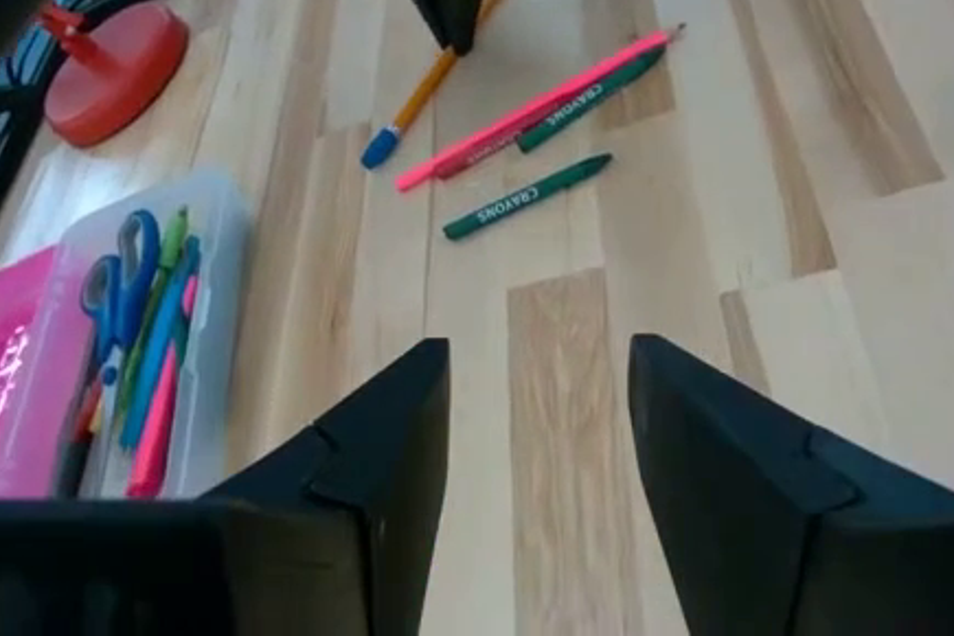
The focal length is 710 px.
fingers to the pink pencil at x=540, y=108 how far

276 mm

